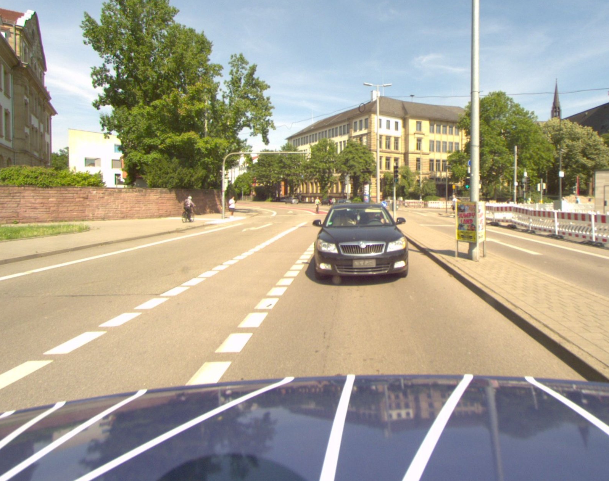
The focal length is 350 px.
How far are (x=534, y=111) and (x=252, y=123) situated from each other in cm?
4968

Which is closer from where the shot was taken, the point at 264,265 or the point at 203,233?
the point at 264,265

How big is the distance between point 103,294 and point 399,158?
73.4 meters

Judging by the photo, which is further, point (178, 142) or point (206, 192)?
point (206, 192)

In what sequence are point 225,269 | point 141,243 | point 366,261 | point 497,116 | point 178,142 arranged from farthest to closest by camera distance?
point 497,116 → point 178,142 → point 141,243 → point 225,269 → point 366,261

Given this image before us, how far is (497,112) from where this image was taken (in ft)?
177

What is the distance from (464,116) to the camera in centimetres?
6101

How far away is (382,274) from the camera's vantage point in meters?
5.99

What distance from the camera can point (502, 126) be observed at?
53.2 m

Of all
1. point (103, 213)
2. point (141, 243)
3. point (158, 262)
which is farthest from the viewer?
point (103, 213)

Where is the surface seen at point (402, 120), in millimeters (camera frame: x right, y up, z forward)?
(21967, 26410, 72239)

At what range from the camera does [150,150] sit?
35331 mm

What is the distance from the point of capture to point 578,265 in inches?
305

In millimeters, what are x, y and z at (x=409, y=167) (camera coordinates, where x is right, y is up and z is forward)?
(21493, 14661, 66761)

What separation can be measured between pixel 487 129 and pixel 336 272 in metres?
60.1

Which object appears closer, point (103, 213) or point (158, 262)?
point (158, 262)

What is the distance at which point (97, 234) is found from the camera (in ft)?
57.0

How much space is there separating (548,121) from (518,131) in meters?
11.2

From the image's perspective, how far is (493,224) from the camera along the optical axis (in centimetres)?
1838

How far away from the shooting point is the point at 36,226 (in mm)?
19468

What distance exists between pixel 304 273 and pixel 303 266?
0.90 m

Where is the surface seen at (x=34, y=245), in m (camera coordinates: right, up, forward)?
(-9.22, -0.07, 13.63)

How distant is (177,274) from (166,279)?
0.39m
